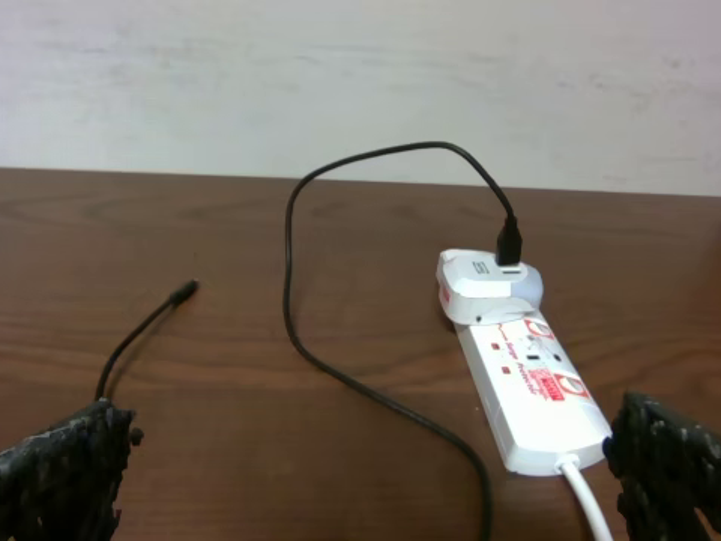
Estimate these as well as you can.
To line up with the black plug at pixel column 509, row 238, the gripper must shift right.
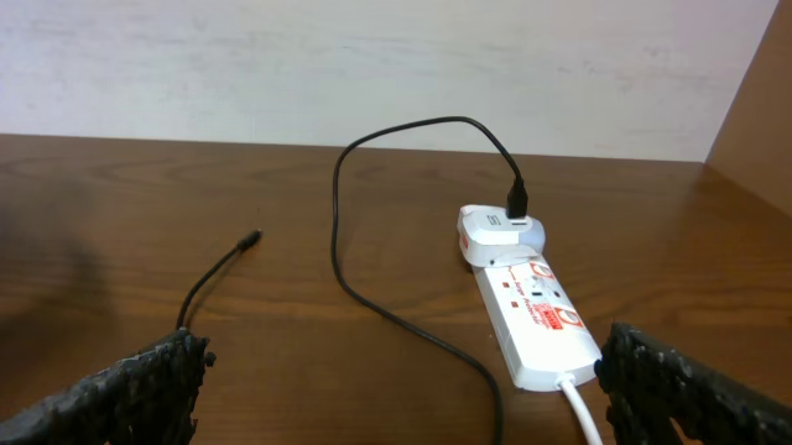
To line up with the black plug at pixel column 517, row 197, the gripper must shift right.
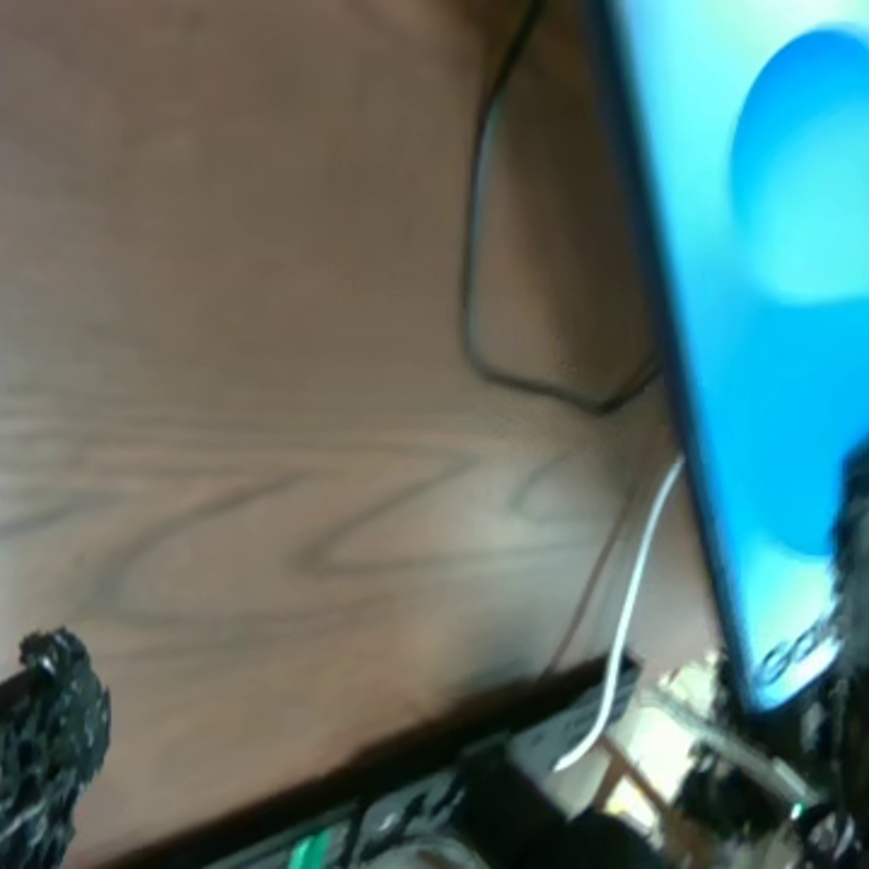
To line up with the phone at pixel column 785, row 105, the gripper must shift right.
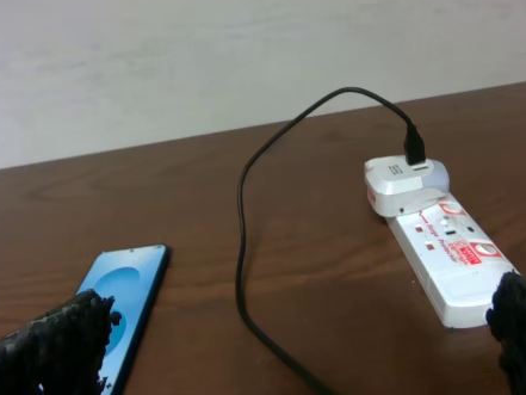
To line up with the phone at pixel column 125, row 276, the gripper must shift left.
